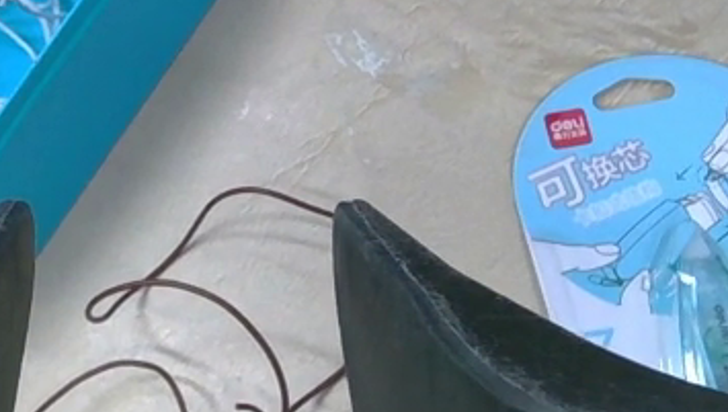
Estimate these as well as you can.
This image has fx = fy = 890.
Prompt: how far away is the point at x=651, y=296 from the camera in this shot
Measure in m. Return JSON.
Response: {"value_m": 0.27}

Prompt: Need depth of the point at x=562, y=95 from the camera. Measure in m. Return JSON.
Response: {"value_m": 0.29}

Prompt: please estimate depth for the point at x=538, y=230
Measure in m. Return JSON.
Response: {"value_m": 0.28}

